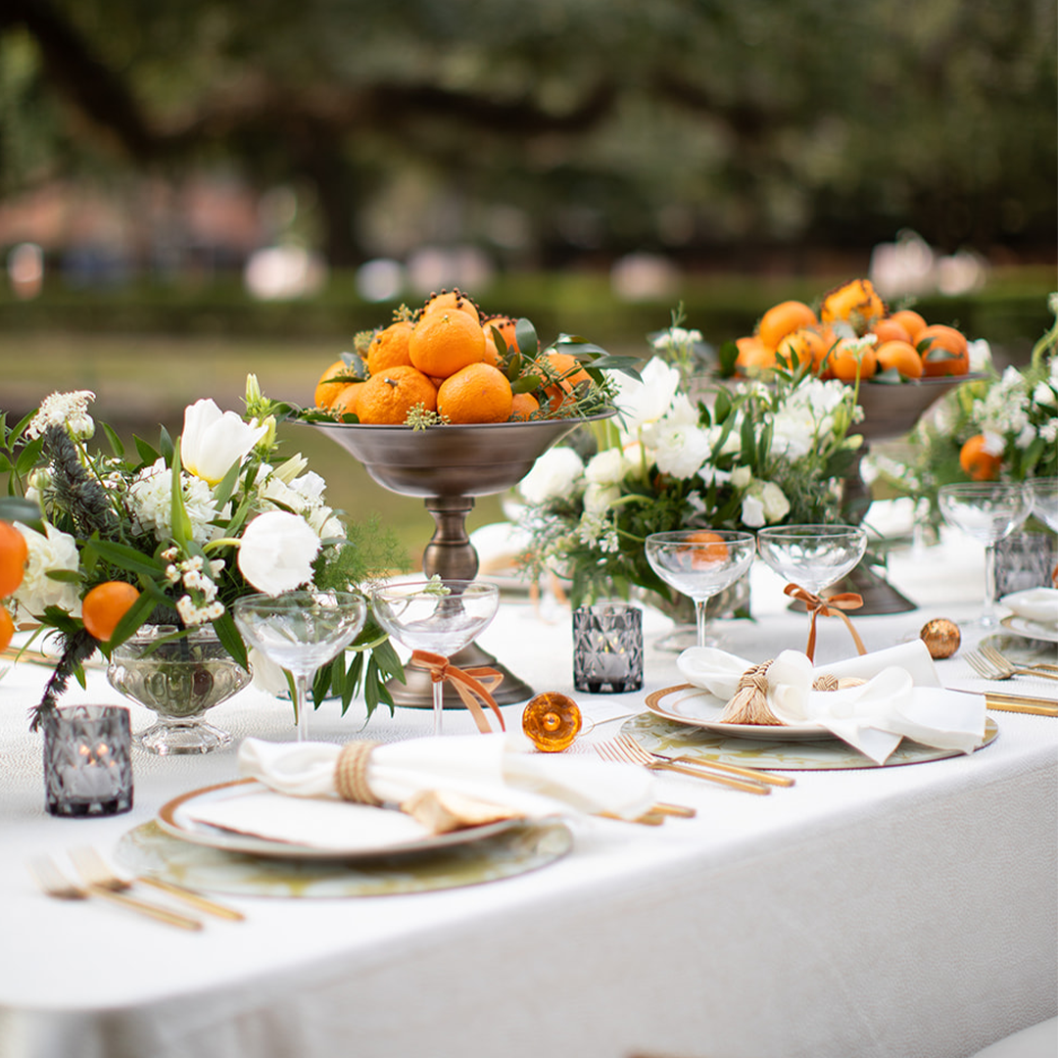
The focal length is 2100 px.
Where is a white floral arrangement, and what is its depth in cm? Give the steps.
Location: (687, 466)
Opposite edges: (525, 530), (855, 400)
Span in the image = √((855 − 525)² + (530 − 400)²) = 355 px
True span ≈ 36.2 cm
Distance = focal length × true span ÷ span in the image = 2100 × 36.2 ÷ 355 = 214.1 cm
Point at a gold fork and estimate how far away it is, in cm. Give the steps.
Location: (119, 884)
Opposite edges: (70, 858), (243, 917)
Span in the image = √((243 − 70)² + (917 − 858)²) = 183 px
True span ≈ 12.6 cm
Distance = focal length × true span ÷ span in the image = 2100 × 12.6 ÷ 183 = 144.6 cm
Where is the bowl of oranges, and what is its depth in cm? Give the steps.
Location: (460, 398)
Opposite edges: (302, 417), (632, 369)
Span in the image = √((632 − 302)² + (417 − 369)²) = 333 px
True span ≈ 30.4 cm
Distance = focal length × true span ÷ span in the image = 2100 × 30.4 ÷ 333 = 191.7 cm
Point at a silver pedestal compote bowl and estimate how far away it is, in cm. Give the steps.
Location: (451, 503)
Opposite edges: (451, 426), (457, 705)
Span in the image = √((457 − 451)² + (705 − 426)²) = 279 px
True span ≈ 25.7 cm
Distance = focal length × true span ÷ span in the image = 2100 × 25.7 ÷ 279 = 193.4 cm
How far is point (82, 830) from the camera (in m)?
1.56
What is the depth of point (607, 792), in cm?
152.7
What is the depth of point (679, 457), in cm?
209.0
